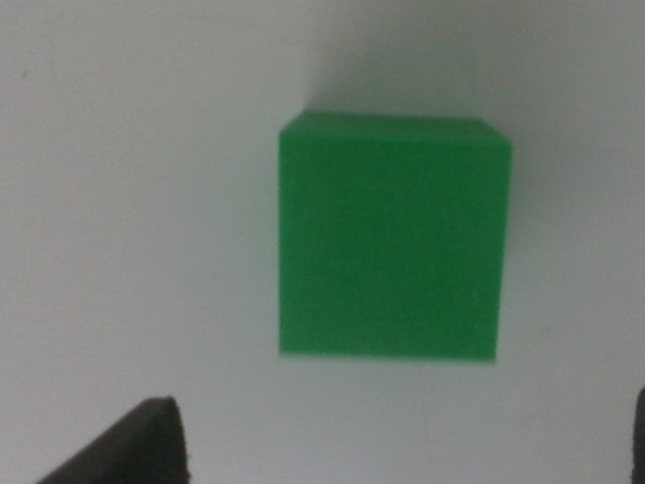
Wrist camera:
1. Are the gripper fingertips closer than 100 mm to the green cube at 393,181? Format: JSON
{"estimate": true}
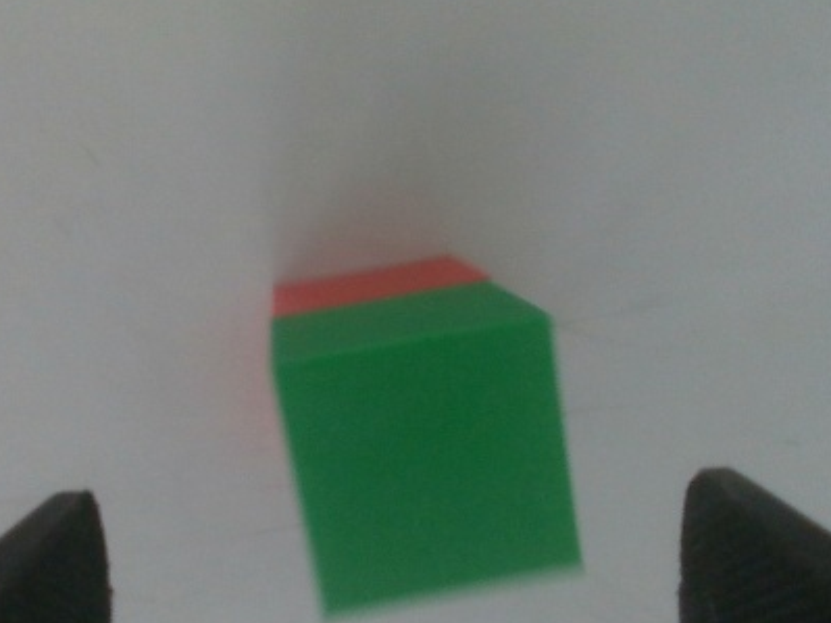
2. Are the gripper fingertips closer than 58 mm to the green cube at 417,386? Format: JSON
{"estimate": true}
